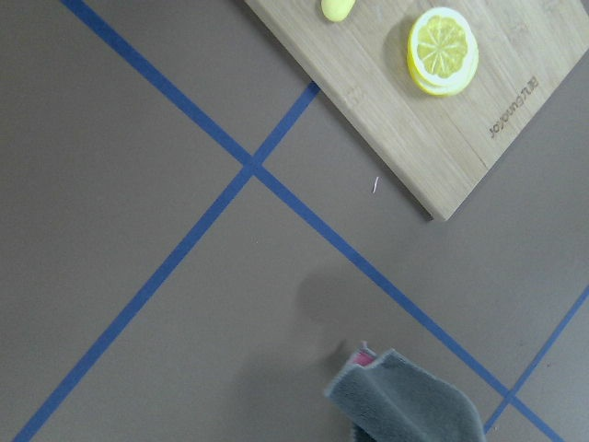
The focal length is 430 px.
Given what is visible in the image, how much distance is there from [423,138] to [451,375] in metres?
0.247

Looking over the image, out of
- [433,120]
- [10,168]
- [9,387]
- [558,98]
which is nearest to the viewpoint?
[10,168]

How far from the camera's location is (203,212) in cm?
32.9

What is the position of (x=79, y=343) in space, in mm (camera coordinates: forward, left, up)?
(317, 159, -88)

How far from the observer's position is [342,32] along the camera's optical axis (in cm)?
32.7

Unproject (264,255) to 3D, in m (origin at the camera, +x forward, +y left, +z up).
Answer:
(0.352, 0.025, -0.026)

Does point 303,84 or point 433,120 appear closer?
point 303,84

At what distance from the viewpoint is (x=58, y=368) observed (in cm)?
31.5

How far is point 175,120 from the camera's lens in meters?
0.310

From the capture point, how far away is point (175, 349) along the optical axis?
0.341 meters

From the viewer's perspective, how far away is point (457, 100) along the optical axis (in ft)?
1.218

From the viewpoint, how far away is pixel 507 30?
0.376 m

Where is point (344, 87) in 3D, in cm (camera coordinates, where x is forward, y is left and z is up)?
(33.5, -3.9, 10.7)

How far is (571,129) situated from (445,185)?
17.0cm

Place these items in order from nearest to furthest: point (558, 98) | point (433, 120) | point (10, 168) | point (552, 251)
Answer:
point (10, 168) < point (433, 120) < point (558, 98) < point (552, 251)

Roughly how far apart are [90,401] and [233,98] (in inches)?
10.01

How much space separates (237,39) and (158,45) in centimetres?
5.7

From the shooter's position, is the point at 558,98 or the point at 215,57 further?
the point at 558,98

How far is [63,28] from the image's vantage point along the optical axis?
0.278m

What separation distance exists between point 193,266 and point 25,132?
0.479 feet

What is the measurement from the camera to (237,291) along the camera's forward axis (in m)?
0.350

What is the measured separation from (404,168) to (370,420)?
20.1cm

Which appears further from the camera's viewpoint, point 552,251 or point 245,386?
point 552,251
